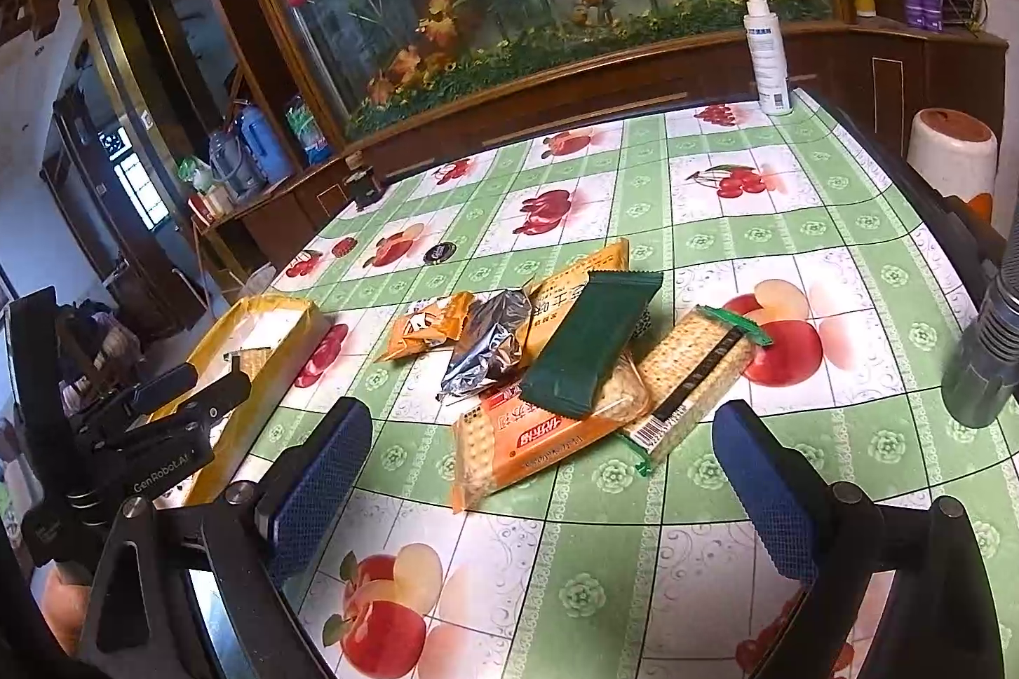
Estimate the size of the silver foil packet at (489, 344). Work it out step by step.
Physical span ≈ 7.3 cm
Endpoints: (472, 392), (509, 290)
Span in pixels = sqrt((509 - 472)^2 + (392 - 290)^2) = 109 px
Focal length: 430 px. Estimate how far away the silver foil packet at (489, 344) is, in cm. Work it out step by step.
Depth = focal length * physical span / span in pixels = 430 * 7.3 / 109 = 28.8 cm
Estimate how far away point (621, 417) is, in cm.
20.1
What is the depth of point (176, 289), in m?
2.814
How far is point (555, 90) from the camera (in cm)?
120.9
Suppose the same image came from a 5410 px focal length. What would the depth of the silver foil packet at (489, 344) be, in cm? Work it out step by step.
Depth = focal length * physical span / span in pixels = 5410 * 7.3 / 109 = 362.3 cm
